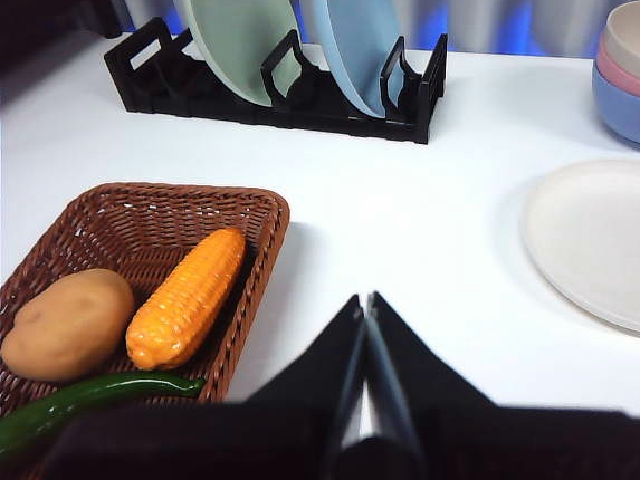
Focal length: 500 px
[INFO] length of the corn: 127 millimeters.
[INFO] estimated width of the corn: 46 millimeters.
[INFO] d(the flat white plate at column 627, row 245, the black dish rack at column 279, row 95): 411 millimeters.
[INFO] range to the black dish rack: 612 millimeters.
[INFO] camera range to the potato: 335 millimeters.
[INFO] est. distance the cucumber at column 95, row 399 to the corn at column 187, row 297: 83 millimeters.
